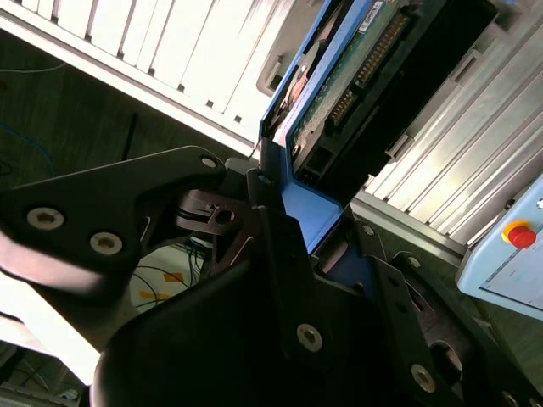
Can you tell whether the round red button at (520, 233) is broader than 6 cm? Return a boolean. false
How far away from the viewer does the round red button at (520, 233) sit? The camera is 43.4 cm from the round red button at (520, 233).
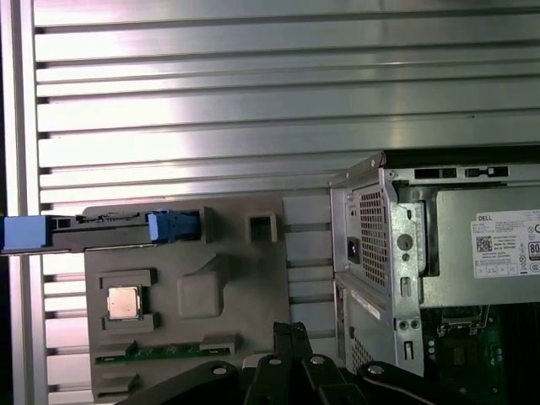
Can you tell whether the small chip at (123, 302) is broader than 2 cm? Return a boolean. true
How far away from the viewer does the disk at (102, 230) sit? The camera is 21.2 cm from the disk at (102, 230).
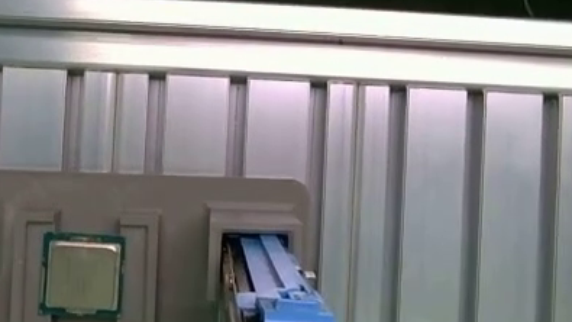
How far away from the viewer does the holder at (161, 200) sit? The camera is 27.0 cm from the holder at (161, 200).
